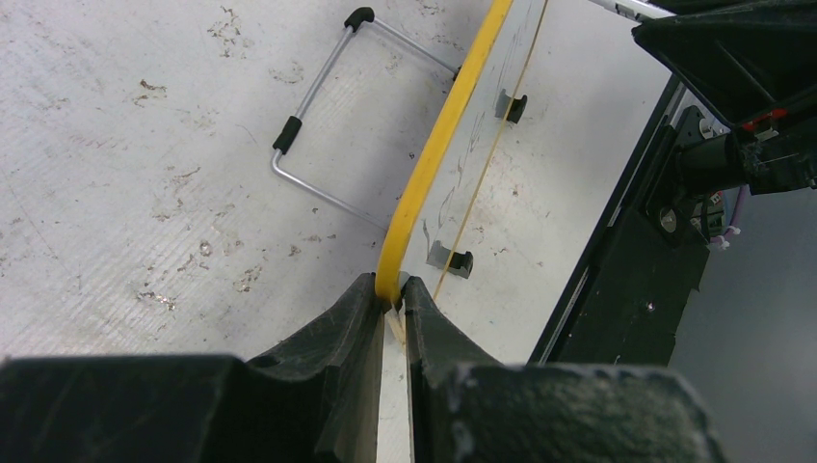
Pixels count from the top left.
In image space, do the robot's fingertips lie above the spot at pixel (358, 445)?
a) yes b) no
a
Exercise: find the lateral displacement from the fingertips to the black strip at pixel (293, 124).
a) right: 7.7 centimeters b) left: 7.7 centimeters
b
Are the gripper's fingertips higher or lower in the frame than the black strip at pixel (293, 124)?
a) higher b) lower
b
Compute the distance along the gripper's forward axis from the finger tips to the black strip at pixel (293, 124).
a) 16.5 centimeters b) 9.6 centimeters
a
